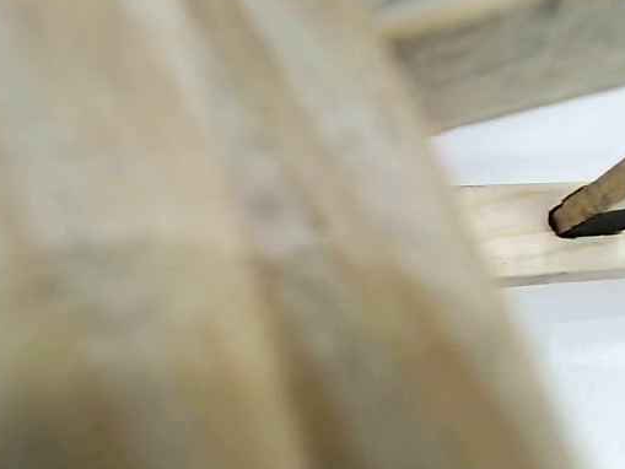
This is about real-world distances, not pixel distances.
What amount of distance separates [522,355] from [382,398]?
3.6cm

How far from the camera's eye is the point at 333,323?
66 mm

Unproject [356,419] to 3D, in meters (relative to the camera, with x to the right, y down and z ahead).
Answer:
(0.007, 0.029, 0.058)

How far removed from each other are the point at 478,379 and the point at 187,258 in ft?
0.18

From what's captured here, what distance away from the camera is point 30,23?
0.07 meters

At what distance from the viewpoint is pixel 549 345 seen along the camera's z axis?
0.16 m

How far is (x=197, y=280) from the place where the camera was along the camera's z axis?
6.0 centimetres

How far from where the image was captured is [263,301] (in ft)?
0.20

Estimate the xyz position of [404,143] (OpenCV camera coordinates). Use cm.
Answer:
(1.8, -1.8, 7.7)

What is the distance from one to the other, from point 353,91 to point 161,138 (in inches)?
1.57

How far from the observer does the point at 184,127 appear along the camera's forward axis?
68 millimetres

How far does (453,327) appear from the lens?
68 mm

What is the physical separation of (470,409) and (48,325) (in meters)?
0.07

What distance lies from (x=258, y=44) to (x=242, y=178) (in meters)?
0.03

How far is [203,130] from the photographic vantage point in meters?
0.07

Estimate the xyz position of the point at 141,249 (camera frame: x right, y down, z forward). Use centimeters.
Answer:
(-2.9, 0.3, 6.1)

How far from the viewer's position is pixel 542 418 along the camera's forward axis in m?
0.07

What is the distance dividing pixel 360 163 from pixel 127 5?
5.5 centimetres
